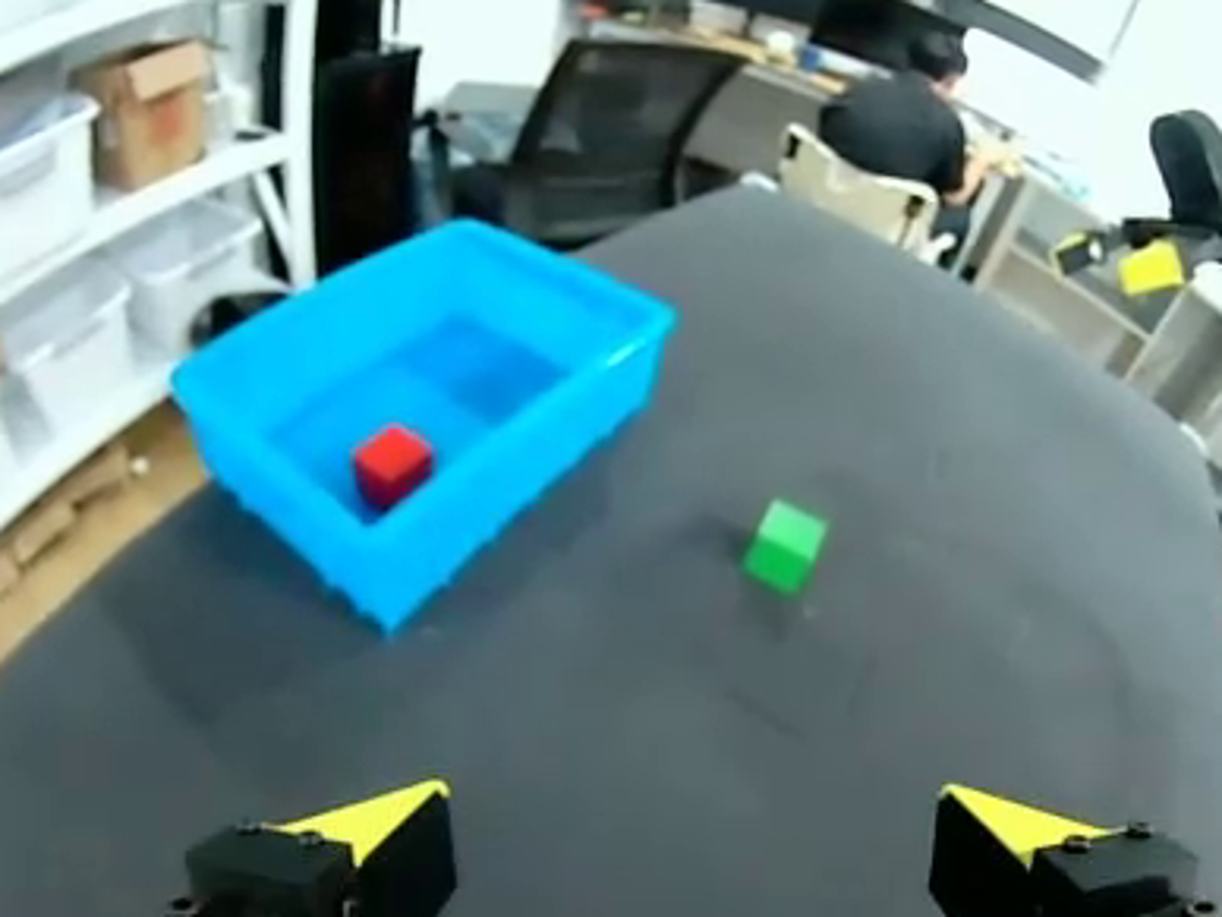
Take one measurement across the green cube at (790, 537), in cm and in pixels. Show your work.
Real span ≈ 4.6 cm
Opposite edges: (765, 588), (805, 509)
Span in pixels = √((805 − 765)² + (588 − 509)²) = 89 px
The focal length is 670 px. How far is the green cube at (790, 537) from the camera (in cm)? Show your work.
Depth = focal length × real span ÷ span in pixels = 670 × 4.6 ÷ 89 = 34.6 cm
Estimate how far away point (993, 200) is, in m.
1.984
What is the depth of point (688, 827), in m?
0.252
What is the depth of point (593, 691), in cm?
28.2
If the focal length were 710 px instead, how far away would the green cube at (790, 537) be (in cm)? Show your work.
Depth = focal length × real span ÷ span in pixels = 710 × 4.6 ÷ 89 = 36.7 cm
